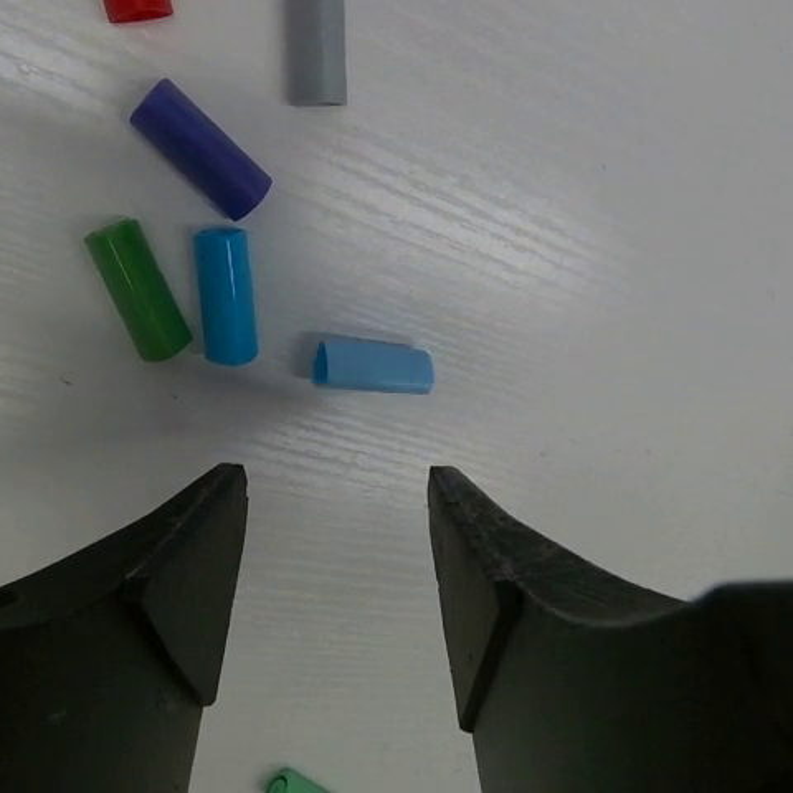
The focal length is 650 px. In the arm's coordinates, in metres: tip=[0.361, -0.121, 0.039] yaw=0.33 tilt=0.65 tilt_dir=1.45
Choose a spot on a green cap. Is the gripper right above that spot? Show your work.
Green cap: at (119, 248)
Going straight down, the gripper lands at: (309, 438)
Gap right in the picture ≈ -0.041 m
Gap up in the picture ≈ 0.052 m
Picture right, in the arm's axes = (cos(yaw), sin(yaw)) = (cos(0.33), sin(0.33)) = (0.946, 0.324)
Picture up, in the arm's axes = (-sin(yaw), cos(yaw)) = (-0.324, 0.946)
Move = gap right * picture right + gap up * picture up = -0.041 * (0.946, 0.324) + 0.052 * (-0.324, 0.946) = (-0.056, 0.036) m
Target = tip + move = (0.361, -0.121) + (-0.056, 0.036) = (0.305, -0.085) m
Length of the move = sqrt((-0.056)^2 + 0.036^2) = 0.067 m
Lined up (within 0.02 m)? 0.067 >= 0.02, so no
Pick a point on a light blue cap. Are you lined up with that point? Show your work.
Light blue cap: at (359, 364)
Going straight down, the gripper lands at: (309, 438)
Gap right in the picture ≈ 0.012 m
Gap up in the picture ≈ 0.021 m
Picture right, in the arm's axes = (cos(yaw), sin(yaw)) = (cos(0.33), sin(0.33)) = (0.946, 0.324)
Picture up, in the arm's axes = (-sin(yaw), cos(yaw)) = (-0.324, 0.946)
Move = gap right * picture right + gap up * picture up = 0.012 * (0.946, 0.324) + 0.021 * (-0.324, 0.946) = (0.005, 0.024) m
Target = tip + move = (0.361, -0.121) + (0.005, 0.024) = (0.366, -0.097) m
Length of the move = sqrt(0.005^2 + 0.024^2) = 0.025 m
Lined up (within 0.02 m)? 0.025 >= 0.02, so no
